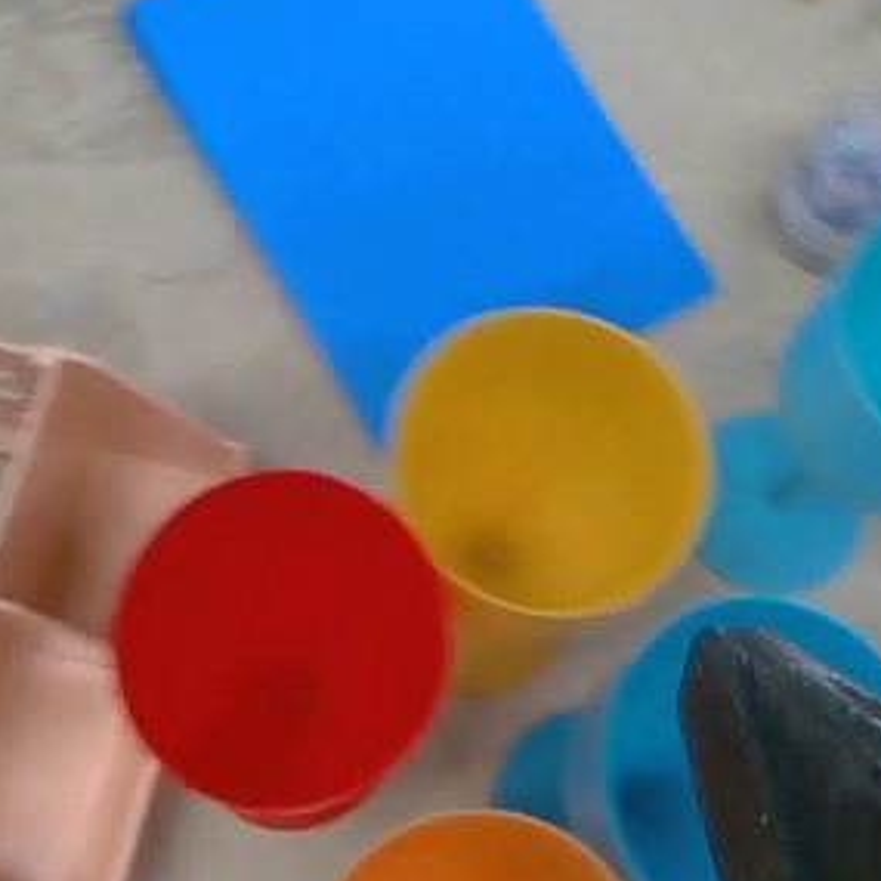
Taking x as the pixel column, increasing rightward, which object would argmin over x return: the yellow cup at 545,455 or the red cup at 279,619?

the red cup

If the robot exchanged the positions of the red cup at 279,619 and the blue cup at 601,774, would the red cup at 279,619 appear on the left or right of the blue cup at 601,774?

right

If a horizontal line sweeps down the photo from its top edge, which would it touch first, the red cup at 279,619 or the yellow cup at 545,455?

the yellow cup

